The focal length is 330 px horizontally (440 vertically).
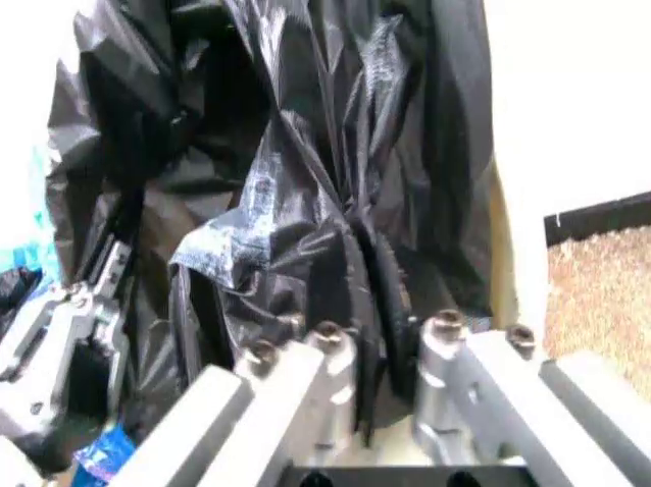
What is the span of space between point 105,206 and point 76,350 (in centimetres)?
6.4

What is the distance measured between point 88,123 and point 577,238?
62.2cm

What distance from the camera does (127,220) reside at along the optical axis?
215 millimetres

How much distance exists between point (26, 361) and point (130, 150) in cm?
10.5

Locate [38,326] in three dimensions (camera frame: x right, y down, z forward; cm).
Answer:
(-17.1, 3.7, 19.5)

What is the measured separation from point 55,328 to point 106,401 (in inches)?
1.64

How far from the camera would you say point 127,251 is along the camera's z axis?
0.693 feet

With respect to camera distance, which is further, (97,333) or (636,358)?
(636,358)

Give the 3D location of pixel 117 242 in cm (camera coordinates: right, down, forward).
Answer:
(-13.1, 0.0, 20.7)

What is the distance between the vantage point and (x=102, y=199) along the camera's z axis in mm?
196

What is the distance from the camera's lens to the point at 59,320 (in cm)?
17.5

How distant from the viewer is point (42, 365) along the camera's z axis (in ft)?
0.545

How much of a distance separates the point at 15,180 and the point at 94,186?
646mm

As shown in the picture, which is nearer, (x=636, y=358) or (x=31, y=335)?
(x=31, y=335)

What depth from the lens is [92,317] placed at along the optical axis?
184 millimetres

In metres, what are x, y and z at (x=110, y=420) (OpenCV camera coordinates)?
(-0.122, 0.075, 0.186)

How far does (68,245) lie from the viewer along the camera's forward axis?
0.187m

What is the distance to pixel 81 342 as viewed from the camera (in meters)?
0.179

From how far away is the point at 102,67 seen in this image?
171mm
